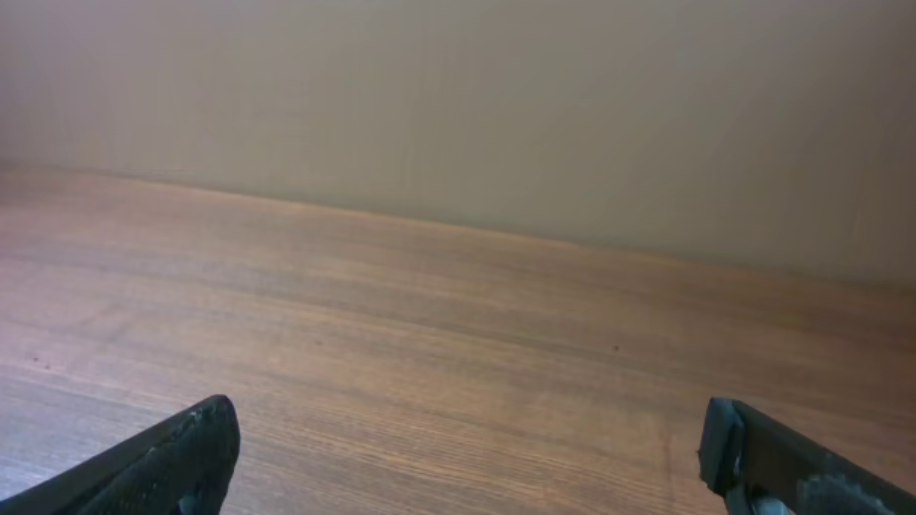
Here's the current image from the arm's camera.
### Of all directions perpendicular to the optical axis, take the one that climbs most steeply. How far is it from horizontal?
approximately 63°

